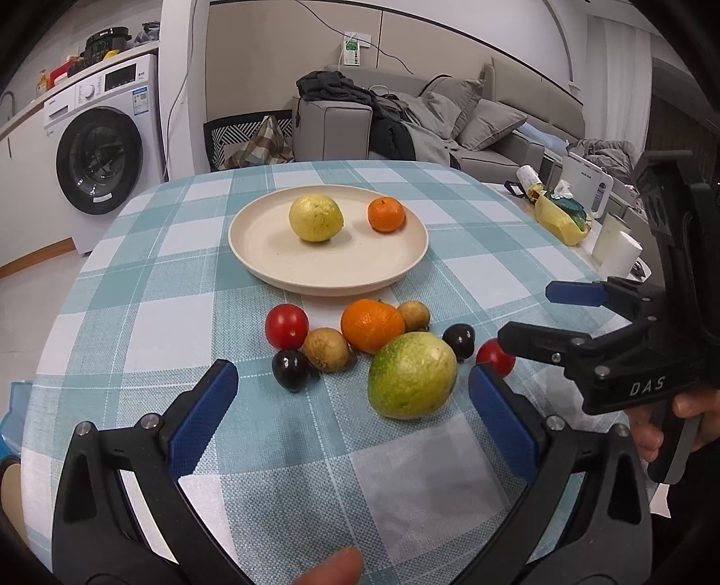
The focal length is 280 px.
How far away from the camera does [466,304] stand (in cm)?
23.1

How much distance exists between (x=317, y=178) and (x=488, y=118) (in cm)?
129.8

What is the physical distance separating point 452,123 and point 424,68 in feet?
2.055

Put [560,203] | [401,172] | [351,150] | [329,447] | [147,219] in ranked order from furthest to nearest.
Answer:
1. [351,150]
2. [560,203]
3. [401,172]
4. [147,219]
5. [329,447]

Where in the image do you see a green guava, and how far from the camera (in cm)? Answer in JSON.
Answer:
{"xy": [412, 376], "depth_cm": 12.5}

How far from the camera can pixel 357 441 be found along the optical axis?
0.138m

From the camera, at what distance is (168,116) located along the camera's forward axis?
762mm

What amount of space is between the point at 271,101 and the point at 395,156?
881mm

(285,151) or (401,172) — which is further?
(285,151)

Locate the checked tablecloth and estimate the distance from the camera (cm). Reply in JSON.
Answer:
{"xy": [189, 288], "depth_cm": 21.7}

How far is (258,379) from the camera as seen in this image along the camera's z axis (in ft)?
0.532

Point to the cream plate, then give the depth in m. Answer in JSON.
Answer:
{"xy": [270, 261], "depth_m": 0.248}

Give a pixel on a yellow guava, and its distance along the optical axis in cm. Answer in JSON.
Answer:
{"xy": [315, 217], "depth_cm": 24.5}

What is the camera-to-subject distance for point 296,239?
27.8 centimetres

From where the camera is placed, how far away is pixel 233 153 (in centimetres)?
136.5

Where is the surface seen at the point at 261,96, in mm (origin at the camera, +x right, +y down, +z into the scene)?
(-504, -1044, 1241)

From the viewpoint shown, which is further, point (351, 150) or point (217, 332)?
point (351, 150)

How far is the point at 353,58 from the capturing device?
1.195 m

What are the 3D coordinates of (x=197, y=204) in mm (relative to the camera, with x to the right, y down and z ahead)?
(-219, -111, 343)

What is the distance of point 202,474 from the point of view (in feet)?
0.355

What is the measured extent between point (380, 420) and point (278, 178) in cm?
40.1
